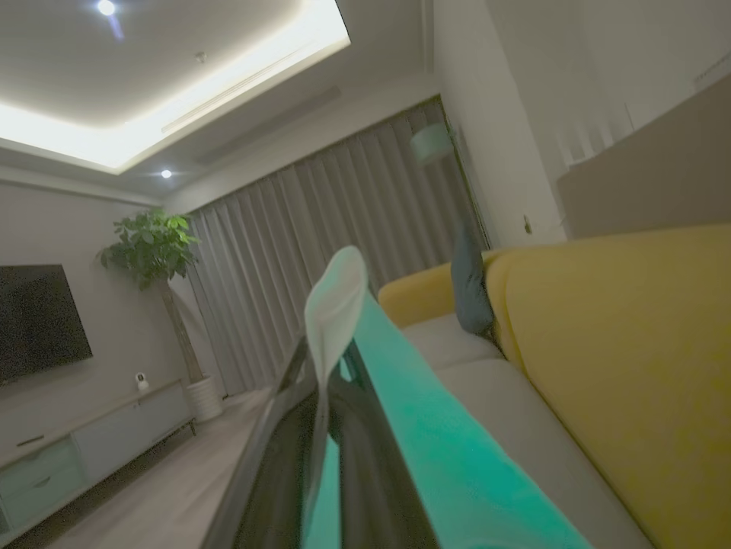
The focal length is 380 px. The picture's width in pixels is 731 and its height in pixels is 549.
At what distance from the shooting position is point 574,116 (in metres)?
1.525

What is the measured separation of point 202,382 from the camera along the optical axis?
10.297ft

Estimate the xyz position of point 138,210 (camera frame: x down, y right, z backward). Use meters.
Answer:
(-0.645, -2.234, -3.519)

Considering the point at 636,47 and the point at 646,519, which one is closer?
the point at 646,519

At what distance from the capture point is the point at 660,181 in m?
0.874

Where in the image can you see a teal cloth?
(435,435)

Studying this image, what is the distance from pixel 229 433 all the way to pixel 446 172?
9.368 feet

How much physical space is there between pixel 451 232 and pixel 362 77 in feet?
5.058

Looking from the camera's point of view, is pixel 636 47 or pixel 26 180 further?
pixel 26 180

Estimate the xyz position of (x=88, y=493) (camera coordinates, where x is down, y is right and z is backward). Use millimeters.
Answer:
(1430, -1803, -2118)

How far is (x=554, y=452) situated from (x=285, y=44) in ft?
9.767

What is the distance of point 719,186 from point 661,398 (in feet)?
1.600

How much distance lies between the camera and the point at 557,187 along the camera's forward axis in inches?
59.07

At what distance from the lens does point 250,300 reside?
386.7cm

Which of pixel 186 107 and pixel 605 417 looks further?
pixel 186 107

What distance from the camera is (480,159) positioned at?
2.657 meters

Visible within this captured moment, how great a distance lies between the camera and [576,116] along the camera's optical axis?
152.3 centimetres

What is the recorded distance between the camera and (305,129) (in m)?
3.654
